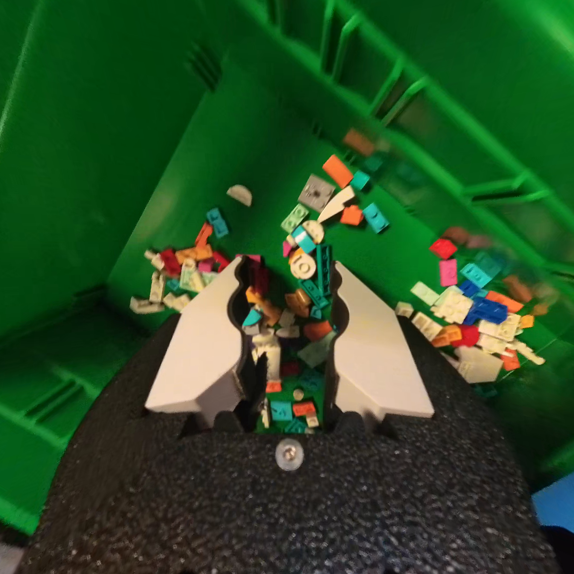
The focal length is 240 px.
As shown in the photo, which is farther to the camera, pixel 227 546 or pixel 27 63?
pixel 27 63

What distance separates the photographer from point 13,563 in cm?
148.1

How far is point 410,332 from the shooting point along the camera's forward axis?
0.279ft

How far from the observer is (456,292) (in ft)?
0.479

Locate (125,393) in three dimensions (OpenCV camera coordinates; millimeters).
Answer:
(-43, 29, 65)

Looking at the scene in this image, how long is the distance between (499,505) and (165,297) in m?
0.177

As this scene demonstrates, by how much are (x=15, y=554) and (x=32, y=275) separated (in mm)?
2707

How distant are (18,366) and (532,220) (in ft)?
0.774

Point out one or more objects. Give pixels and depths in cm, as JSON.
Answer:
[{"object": "green plastic bin", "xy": [124, 124], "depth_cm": 10.7}]

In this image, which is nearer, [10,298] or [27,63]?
[27,63]

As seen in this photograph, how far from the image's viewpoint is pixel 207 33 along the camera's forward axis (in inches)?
4.35

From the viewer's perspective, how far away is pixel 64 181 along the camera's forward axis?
0.334 feet

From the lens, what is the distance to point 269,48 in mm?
94

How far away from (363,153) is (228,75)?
0.085m

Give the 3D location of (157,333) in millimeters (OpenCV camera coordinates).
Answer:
(-45, 16, 83)

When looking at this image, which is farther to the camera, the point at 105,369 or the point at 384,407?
the point at 105,369

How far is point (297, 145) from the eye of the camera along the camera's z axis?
0.447 feet

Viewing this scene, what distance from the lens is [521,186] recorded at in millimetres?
71
